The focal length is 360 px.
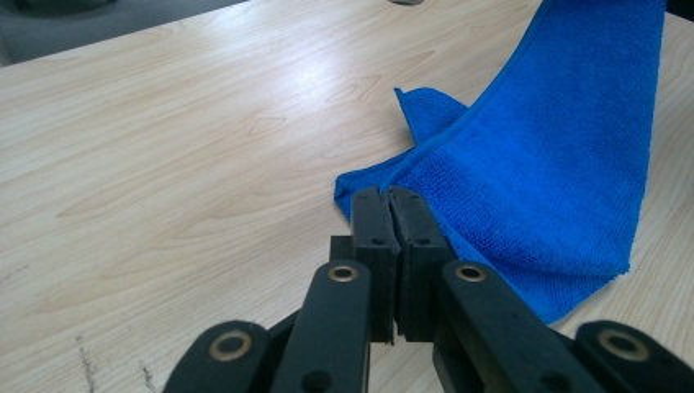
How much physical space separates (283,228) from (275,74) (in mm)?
158

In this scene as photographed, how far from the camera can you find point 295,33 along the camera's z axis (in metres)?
0.351

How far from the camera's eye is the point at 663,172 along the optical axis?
26.3 centimetres

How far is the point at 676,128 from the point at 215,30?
1.388 feet

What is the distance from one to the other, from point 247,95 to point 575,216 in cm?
25.0

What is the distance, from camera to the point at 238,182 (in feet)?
0.766

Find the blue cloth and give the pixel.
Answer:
(540, 172)

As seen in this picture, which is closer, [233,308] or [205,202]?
[233,308]

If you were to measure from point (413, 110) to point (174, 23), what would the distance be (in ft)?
0.849

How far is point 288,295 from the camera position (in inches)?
7.45

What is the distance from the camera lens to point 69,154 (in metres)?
0.239

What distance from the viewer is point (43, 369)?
6.35 inches

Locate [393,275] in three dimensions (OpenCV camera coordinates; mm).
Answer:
(10, 17, 76)

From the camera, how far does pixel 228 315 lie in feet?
0.594

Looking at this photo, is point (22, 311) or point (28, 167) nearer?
point (22, 311)

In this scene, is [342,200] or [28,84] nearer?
[342,200]

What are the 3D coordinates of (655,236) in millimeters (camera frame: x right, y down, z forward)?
(198, 26, 226)

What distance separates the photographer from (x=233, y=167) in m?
0.241
